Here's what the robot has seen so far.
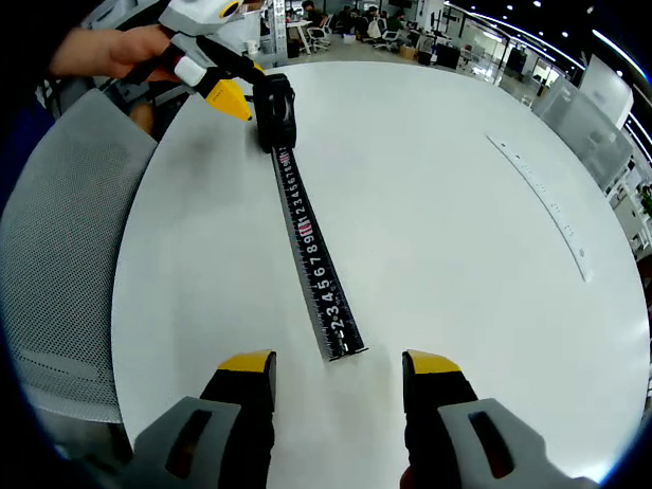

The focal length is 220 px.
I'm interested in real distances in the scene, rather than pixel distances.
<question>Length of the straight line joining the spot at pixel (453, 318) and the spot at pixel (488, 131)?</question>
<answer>Approximately 0.377 m.</answer>
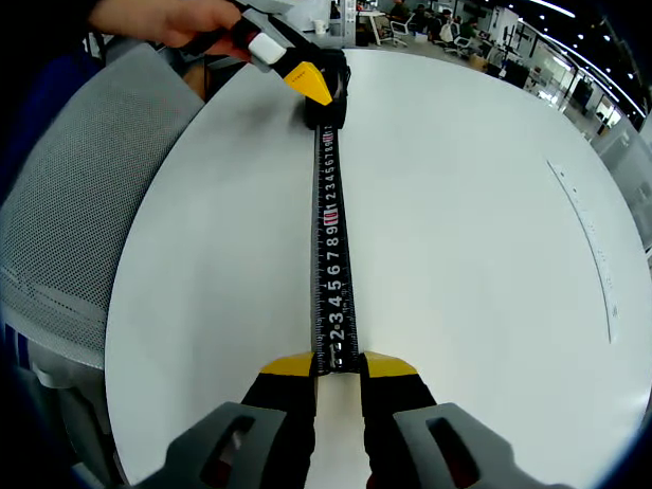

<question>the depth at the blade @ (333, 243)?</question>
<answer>The blade @ (333, 243) sits about 0.146 m away.</answer>
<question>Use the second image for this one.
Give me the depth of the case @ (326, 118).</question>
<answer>Roughly 0.207 m.</answer>
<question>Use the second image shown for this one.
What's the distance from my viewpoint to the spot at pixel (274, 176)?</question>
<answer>It's 0.197 m away.</answer>
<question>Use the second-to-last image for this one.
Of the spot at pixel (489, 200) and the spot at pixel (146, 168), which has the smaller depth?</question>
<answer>The spot at pixel (489, 200) is closest.</answer>
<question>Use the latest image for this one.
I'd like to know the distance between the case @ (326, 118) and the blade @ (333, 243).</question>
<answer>About 0.144 m apart.</answer>
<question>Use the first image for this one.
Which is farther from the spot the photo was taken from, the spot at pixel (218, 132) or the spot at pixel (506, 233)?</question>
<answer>I'd go with the spot at pixel (218, 132).</answer>
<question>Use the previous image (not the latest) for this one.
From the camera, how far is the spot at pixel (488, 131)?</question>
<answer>Estimated at 0.305 m.</answer>
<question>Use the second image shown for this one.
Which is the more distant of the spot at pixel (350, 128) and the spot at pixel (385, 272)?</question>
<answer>The spot at pixel (350, 128) is farther.</answer>
